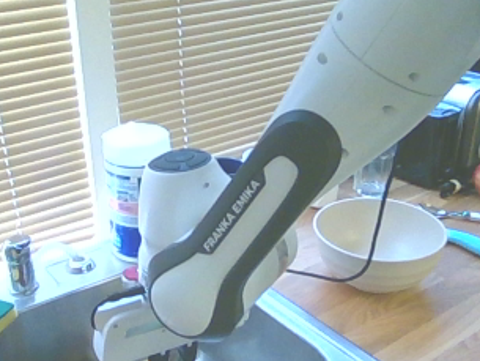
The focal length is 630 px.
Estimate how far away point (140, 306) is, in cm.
72.9
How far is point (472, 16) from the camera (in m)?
0.421
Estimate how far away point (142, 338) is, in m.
0.741
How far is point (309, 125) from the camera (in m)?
0.478
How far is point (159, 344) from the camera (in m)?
0.757
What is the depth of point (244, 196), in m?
0.510
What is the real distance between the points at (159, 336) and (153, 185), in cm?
20.5
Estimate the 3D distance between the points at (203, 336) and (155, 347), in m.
0.202
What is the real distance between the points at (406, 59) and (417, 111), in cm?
5.5
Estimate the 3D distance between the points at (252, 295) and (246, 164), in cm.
14.8
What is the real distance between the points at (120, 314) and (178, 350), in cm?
11.9
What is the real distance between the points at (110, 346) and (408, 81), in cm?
44.9
